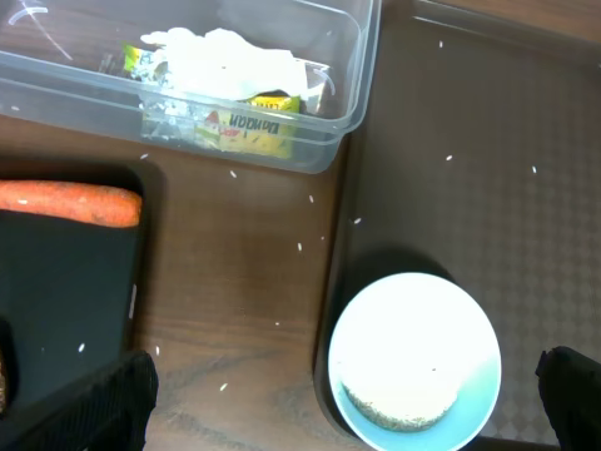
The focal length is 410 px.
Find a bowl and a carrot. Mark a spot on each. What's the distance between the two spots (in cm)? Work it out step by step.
Bowl: at (412, 326), depth ≈ 30.7 cm
Carrot: at (103, 206), depth ≈ 28.0 cm
Gap across the image ≈ 23.6 cm
Depth gap = 30.7 - 28.0 = 2.7 cm
Straight-line distance = √(gap across the image² + depth gap²) = √(23.6² + 2.7²) = 23.8 cm
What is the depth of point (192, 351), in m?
0.294
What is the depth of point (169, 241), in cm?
31.3
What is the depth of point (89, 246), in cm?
29.7
